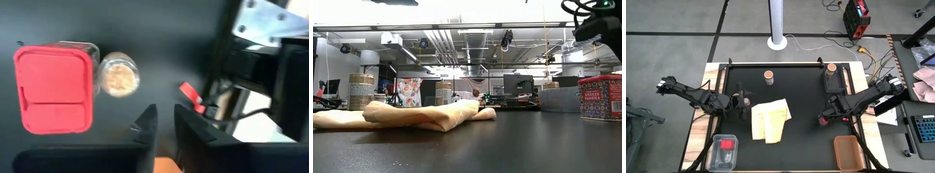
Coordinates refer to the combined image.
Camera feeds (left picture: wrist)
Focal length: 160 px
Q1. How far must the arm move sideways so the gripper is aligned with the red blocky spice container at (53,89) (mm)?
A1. left by 80

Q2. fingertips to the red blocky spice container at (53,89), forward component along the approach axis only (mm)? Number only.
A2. 5

